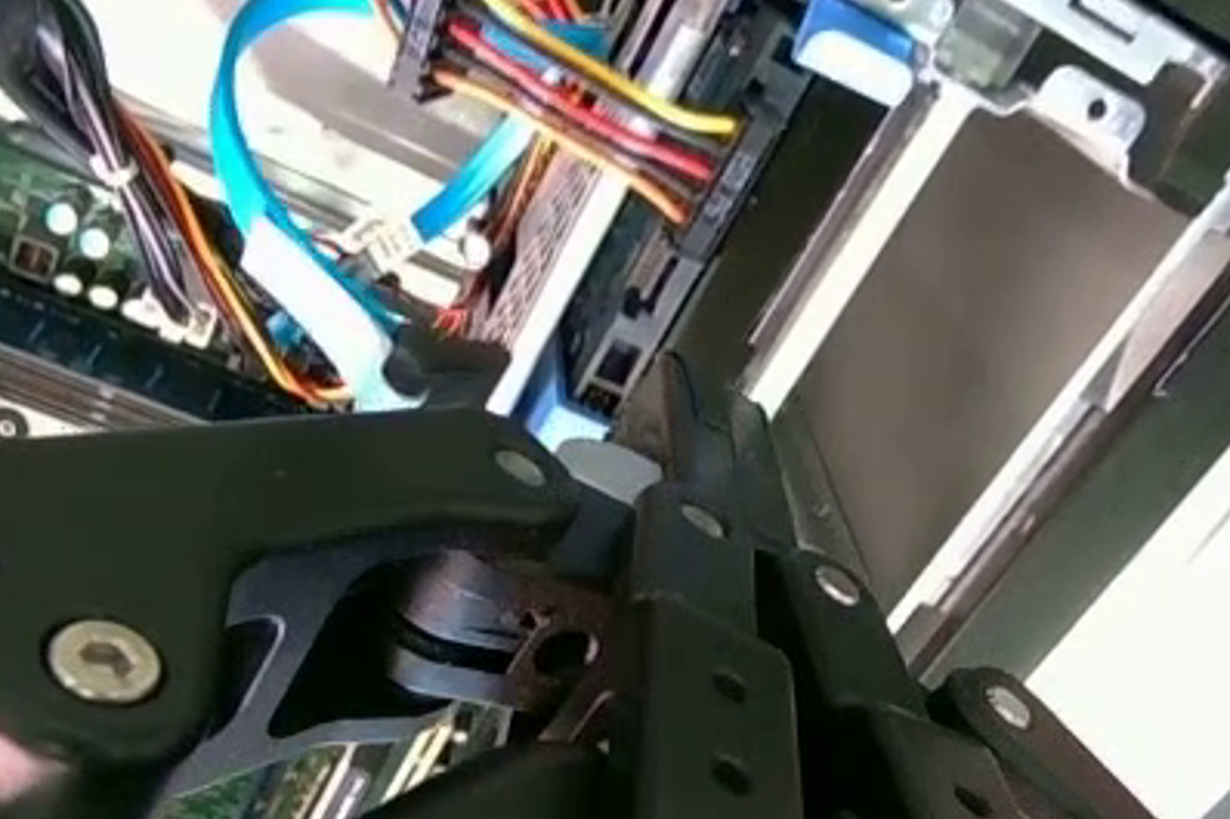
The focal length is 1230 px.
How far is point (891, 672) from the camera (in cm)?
11.4
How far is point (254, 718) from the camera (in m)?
0.097
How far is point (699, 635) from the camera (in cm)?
9.8
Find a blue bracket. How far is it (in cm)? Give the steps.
Location: (851, 23)
Opposite edges: (801, 19), (914, 76)
Apparent size = √((914 - 801)² + (76 - 19)²) = 127 px
True size ≈ 1.8 cm
Depth = focal length · true size / apparent size = 1230 · 1.8 / 127 = 17.4 cm
